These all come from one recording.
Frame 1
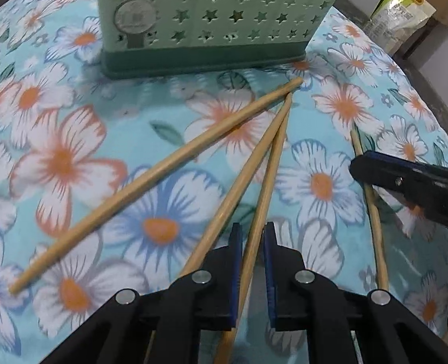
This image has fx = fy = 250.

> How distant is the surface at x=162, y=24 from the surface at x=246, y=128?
Straight line: 8.7 cm.
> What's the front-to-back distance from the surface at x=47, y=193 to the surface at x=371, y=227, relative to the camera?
I'd say 2.8 cm.
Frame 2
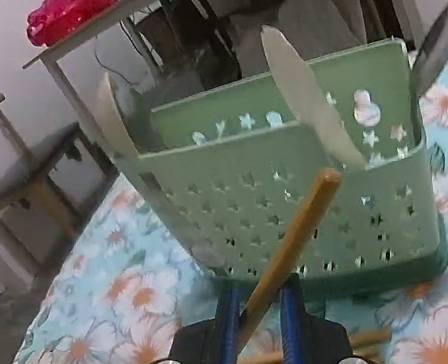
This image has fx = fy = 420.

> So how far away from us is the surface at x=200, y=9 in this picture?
Depth: 211.8 cm.
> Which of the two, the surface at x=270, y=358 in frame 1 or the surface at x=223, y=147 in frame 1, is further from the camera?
the surface at x=223, y=147 in frame 1
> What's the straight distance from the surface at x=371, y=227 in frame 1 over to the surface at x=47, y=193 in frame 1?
About 19.6 cm.
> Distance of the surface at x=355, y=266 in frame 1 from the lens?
About 12.4 cm.
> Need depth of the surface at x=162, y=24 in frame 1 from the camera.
Roughly 12.7 cm from the viewpoint.
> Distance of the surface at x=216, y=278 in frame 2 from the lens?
31.0 cm or so.
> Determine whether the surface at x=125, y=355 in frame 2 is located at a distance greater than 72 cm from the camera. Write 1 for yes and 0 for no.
0
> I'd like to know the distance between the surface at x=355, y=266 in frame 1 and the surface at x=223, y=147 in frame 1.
My estimate is 10.6 cm.
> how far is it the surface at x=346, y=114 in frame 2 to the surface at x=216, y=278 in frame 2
Just about 15.5 cm.
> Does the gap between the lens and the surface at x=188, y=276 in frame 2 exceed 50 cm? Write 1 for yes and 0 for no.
0
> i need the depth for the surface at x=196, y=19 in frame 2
Close to 205.9 cm.
